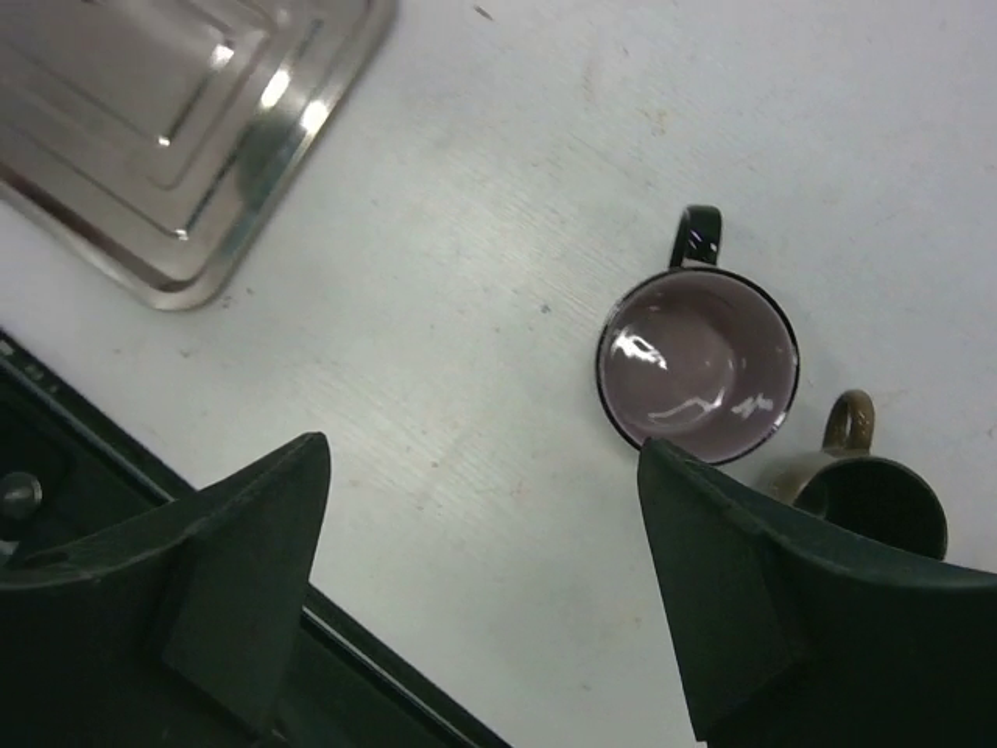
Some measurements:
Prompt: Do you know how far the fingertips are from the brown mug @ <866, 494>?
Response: 23.2 centimetres.

